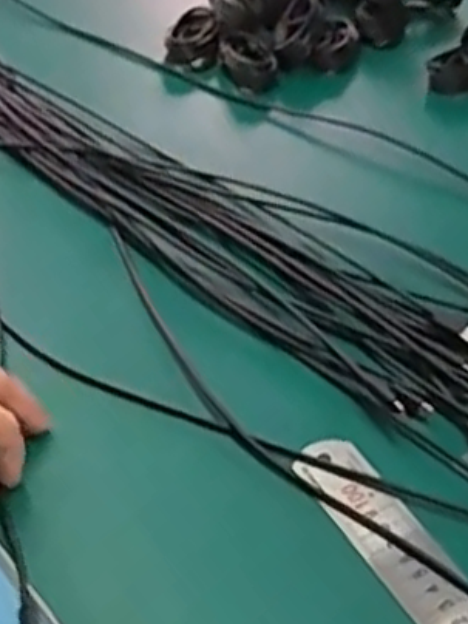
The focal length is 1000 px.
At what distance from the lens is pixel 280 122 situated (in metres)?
0.79

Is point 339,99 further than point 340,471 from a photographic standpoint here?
Yes

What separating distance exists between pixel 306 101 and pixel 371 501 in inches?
16.46

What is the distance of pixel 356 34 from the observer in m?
0.90

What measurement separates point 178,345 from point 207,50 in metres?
0.35

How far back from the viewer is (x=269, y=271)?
638mm

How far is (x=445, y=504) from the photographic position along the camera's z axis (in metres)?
0.51

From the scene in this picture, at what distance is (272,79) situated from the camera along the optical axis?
82.3cm

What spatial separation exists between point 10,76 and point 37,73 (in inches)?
1.22

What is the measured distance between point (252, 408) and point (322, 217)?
7.15 inches

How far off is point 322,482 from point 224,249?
0.20m

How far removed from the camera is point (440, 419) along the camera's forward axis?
1.780 ft

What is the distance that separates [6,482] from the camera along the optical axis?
480mm

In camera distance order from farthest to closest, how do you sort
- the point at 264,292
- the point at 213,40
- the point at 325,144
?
1. the point at 213,40
2. the point at 325,144
3. the point at 264,292

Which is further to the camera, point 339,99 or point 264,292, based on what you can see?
point 339,99

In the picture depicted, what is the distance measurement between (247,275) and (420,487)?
187 mm

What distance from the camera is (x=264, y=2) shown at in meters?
0.91

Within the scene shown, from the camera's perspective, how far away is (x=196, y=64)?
84.3 cm

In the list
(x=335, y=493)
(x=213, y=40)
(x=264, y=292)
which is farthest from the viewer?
(x=213, y=40)

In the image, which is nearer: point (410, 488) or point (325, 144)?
point (410, 488)

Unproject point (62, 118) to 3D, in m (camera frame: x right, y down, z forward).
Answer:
(-0.126, -0.142, 0.746)

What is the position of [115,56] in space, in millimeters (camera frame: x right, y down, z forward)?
(-99, -213, 850)

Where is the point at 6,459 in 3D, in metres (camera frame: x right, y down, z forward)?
(-0.108, 0.070, 0.476)
